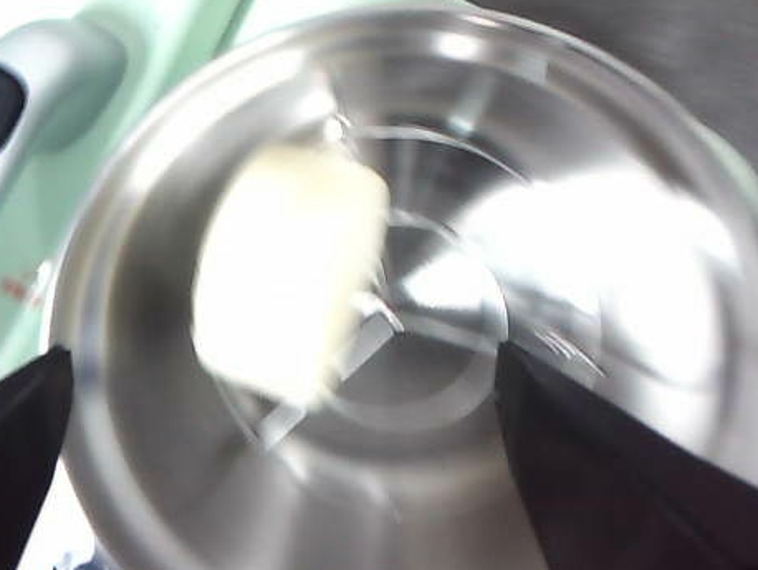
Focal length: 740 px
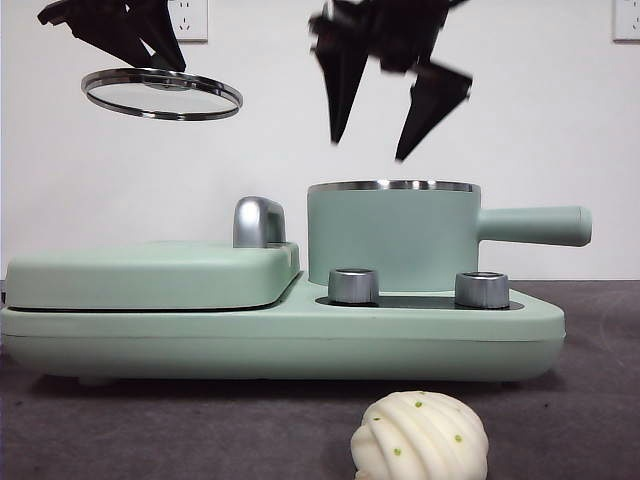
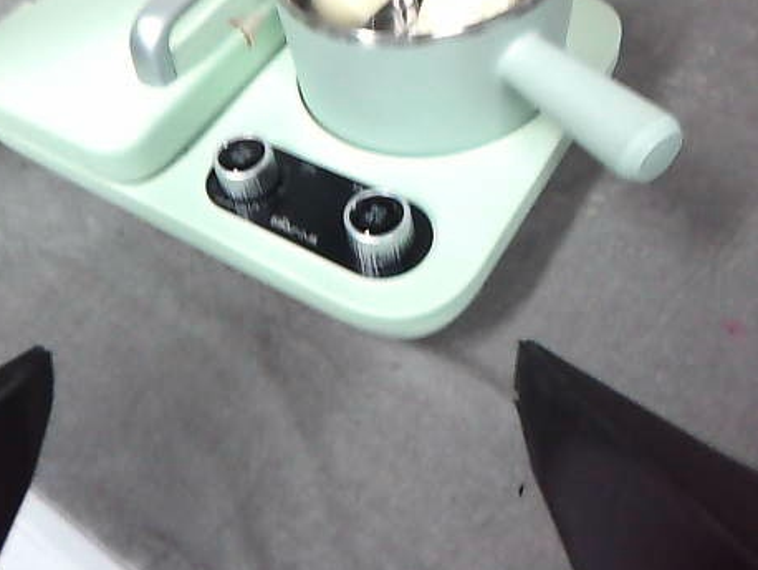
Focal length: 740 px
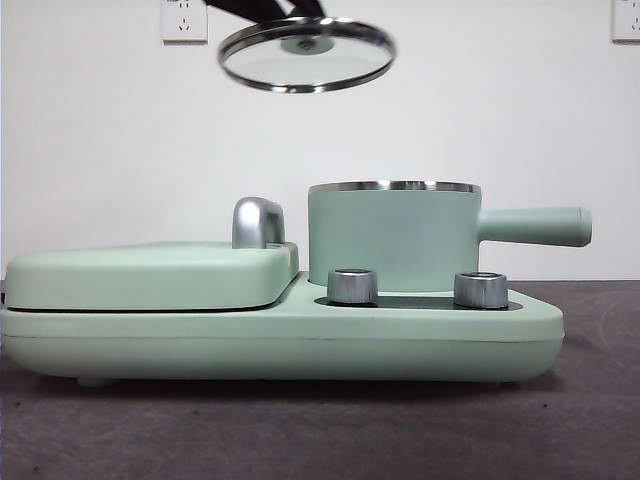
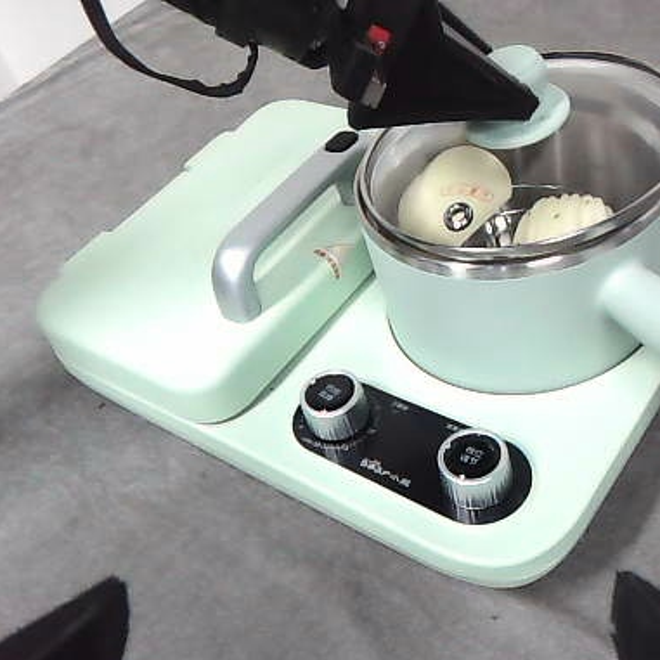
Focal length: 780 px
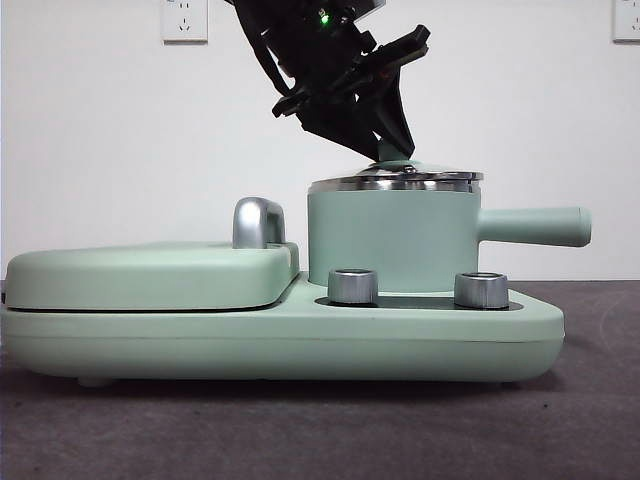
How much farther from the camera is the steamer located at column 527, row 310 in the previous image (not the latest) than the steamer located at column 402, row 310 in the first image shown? 14.9 cm
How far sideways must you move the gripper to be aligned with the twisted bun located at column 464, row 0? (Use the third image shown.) Right 9.0 cm
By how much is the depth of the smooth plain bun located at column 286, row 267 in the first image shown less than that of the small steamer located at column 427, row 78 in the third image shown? 17.9 cm
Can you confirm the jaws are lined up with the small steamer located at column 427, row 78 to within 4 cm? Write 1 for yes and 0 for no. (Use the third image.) 0
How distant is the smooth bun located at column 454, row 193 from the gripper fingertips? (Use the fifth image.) 32.5 cm
